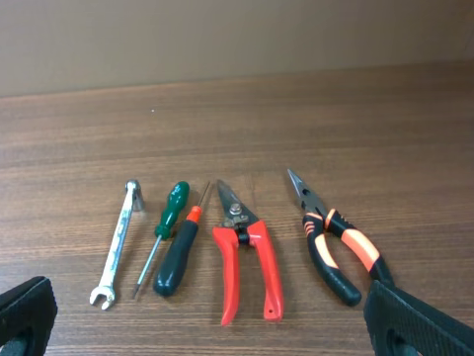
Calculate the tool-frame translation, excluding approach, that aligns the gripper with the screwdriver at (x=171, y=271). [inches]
Move 1.3 in to the left and 4.3 in down.
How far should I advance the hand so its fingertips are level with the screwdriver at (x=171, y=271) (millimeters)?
Approximately 136 mm.
